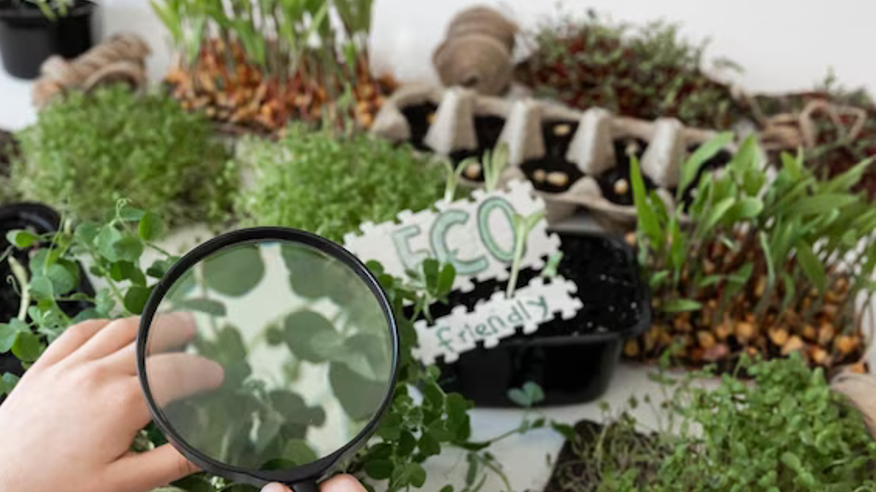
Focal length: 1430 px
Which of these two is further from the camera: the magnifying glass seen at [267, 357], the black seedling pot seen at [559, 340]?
The black seedling pot.
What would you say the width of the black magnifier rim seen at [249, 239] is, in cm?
Approximately 9.9 centimetres.
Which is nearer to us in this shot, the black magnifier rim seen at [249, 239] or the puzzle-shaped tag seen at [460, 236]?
The closer one is the black magnifier rim.
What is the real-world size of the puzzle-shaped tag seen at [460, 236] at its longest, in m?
Maybe 0.106 metres.
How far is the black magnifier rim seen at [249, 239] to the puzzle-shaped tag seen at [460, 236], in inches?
Roughly 8.6 inches in a straight line.
